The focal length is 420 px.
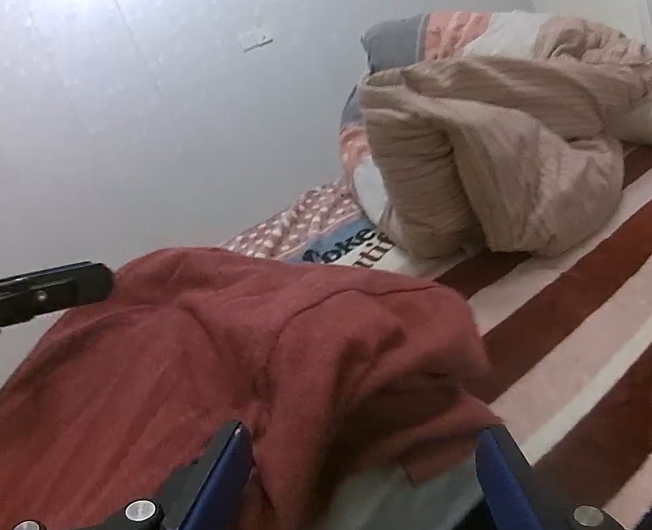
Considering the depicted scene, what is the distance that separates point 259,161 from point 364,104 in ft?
5.752

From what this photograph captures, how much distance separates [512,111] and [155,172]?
71.78 inches

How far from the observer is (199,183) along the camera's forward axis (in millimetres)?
2020

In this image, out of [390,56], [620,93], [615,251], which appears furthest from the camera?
[390,56]

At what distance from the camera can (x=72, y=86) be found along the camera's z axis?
1617 millimetres

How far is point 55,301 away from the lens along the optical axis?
162 millimetres

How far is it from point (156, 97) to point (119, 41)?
37.3cm

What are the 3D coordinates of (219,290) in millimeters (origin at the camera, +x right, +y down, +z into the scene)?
(-53, 12, 204)

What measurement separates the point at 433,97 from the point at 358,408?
41.1 cm

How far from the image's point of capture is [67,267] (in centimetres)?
17.1

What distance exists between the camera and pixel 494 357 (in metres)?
0.404

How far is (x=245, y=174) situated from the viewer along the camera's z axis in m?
2.111

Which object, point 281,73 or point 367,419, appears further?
point 281,73

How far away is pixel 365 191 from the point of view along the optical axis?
0.760 metres

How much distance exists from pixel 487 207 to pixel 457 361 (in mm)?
328

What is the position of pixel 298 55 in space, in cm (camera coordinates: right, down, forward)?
(-16.3, -112.6, 205.4)

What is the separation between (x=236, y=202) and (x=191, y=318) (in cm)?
201.2

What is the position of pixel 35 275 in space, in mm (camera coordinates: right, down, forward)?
(-133, 0, 159)

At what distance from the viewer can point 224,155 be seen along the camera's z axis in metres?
2.041

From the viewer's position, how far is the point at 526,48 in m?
0.705

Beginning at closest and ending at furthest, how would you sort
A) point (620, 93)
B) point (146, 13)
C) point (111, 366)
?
point (111, 366) < point (620, 93) < point (146, 13)

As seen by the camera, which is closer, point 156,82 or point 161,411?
point 161,411

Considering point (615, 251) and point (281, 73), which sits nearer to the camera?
point (615, 251)
